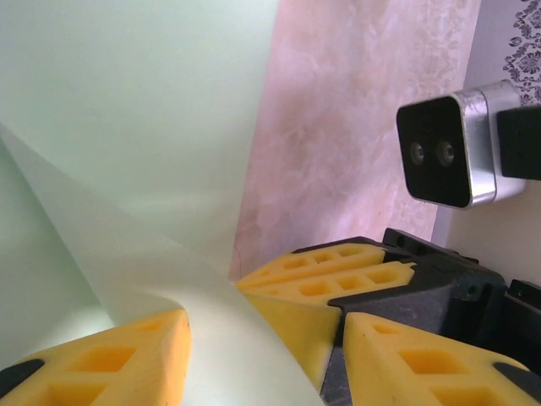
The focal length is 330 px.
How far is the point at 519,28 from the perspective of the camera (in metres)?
0.47

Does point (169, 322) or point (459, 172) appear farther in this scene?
point (459, 172)

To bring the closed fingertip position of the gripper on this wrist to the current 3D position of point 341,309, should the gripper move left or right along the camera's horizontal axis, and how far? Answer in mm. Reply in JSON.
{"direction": "right", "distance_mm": 20}

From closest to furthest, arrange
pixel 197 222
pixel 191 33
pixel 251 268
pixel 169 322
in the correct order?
pixel 169 322
pixel 191 33
pixel 197 222
pixel 251 268

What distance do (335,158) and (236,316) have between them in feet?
0.43

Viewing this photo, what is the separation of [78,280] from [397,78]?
9.96 inches

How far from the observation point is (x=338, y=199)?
217 millimetres

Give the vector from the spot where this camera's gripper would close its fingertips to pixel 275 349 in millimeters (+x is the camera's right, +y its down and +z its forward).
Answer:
(2, 6, 0)

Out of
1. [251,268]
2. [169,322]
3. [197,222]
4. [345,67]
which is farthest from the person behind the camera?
[345,67]

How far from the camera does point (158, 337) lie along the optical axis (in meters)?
0.07

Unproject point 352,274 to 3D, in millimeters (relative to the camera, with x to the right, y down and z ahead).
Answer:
(29, 23, 111)

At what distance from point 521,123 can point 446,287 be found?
5.2cm

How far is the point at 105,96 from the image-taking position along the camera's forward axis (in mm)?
87

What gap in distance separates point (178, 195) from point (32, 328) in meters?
0.06

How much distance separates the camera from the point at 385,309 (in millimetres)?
91

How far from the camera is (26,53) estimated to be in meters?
0.07

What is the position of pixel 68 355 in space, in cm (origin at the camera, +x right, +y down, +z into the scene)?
(-3.9, 3.0, 6.6)

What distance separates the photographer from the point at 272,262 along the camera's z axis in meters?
0.13

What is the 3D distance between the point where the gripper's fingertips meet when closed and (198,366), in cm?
2.6

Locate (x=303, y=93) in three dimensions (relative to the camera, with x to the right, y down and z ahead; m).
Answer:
(0.018, -0.053, 0.158)

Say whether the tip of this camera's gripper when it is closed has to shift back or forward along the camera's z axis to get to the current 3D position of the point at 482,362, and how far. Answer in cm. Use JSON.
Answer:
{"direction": "back", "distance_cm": 3.0}

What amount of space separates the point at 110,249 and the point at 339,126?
0.479 ft

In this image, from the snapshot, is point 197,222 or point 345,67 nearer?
point 197,222

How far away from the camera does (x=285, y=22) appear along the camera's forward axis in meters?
0.14

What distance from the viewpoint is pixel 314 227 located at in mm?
199

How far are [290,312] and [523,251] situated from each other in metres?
0.08
